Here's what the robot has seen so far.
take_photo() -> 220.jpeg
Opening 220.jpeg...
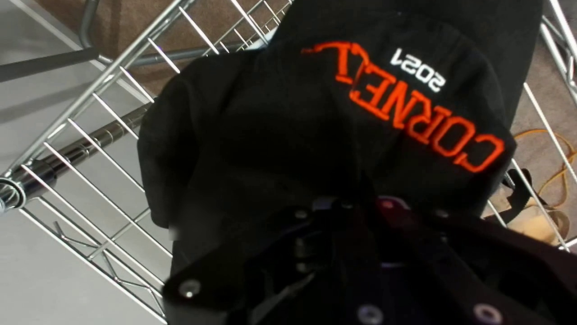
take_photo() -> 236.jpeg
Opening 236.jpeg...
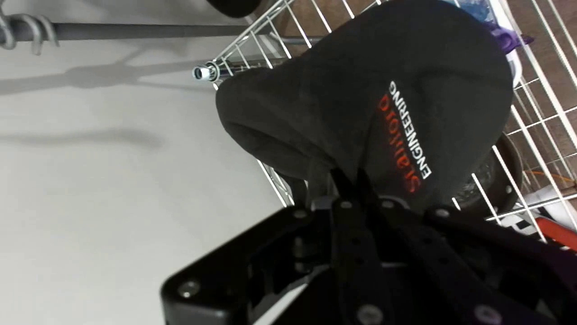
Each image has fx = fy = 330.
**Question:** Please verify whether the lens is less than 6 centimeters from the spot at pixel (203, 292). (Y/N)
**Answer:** N

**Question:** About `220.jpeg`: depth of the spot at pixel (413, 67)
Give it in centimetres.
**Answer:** ~16.4 centimeters

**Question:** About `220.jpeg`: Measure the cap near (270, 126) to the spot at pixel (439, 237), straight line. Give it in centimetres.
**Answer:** ~10.3 centimeters

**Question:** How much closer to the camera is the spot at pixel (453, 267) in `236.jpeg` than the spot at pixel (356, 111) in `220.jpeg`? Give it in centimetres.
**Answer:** 8.1 centimeters

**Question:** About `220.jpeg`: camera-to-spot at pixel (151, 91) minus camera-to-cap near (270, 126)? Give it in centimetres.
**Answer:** ~102.8 centimeters

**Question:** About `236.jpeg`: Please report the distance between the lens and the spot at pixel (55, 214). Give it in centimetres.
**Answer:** ~53.7 centimeters

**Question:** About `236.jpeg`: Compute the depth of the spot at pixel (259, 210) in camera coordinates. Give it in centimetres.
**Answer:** ~83.4 centimeters

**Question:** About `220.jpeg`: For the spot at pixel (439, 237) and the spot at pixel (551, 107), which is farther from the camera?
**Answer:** the spot at pixel (551, 107)

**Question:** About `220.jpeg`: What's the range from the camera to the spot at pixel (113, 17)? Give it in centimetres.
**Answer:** ~114.9 centimeters

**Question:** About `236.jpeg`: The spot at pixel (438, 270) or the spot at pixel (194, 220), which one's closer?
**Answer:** the spot at pixel (438, 270)

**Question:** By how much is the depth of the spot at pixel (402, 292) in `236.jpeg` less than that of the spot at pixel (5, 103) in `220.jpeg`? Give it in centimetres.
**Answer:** 66.9 centimeters

